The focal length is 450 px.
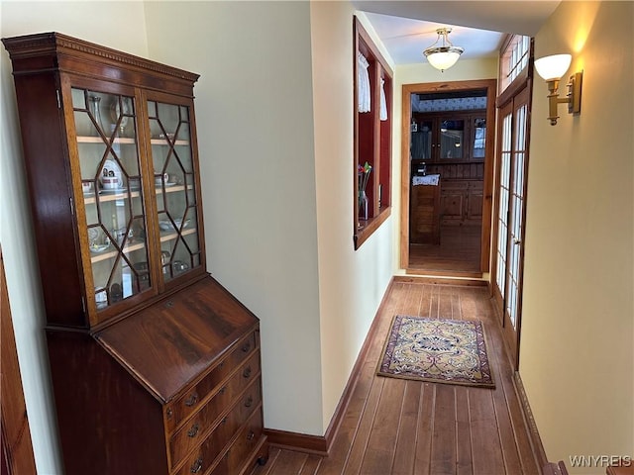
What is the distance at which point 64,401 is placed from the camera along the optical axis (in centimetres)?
177

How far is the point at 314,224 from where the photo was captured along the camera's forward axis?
2229 mm

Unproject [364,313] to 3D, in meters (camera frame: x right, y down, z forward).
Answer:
(0.37, 0.60, 3.59)

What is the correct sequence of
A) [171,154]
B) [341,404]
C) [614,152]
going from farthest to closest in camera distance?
1. [341,404]
2. [171,154]
3. [614,152]

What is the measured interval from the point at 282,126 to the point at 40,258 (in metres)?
1.17

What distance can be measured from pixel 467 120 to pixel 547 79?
25.1ft

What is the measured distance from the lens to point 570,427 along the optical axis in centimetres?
181

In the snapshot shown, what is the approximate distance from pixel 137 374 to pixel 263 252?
0.89 metres

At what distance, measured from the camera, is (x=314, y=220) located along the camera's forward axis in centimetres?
222

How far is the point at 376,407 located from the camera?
2.90 metres

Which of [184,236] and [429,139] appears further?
[429,139]

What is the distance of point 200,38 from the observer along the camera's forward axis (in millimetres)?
2227

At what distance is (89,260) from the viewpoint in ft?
5.34

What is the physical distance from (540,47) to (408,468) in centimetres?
232

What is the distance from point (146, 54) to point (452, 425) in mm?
2661

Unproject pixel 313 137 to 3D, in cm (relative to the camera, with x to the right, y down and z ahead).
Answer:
(-2, -48, 216)

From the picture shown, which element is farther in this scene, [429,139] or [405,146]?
[429,139]

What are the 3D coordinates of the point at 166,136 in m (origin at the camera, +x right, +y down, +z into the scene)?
(-0.67, -0.45, 2.03)

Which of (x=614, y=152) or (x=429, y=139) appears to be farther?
(x=429, y=139)

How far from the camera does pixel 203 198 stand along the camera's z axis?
237 cm

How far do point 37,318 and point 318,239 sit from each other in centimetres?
123

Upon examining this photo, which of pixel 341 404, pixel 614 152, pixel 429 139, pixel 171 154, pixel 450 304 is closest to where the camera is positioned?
pixel 614 152

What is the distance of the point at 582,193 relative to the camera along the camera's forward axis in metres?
1.73
